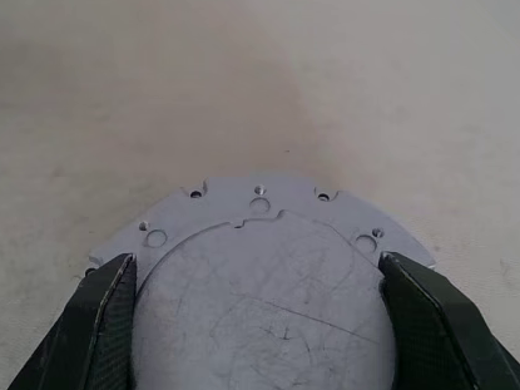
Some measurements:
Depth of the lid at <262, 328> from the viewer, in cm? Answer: 9.4 cm.
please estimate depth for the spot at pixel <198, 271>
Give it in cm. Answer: 10.0 cm.
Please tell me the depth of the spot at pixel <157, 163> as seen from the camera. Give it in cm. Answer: 15.5 cm.
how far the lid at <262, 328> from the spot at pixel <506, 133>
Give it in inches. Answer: 4.9 in.
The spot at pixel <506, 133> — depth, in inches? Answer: 6.9 in.
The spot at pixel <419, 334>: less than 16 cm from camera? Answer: Yes.
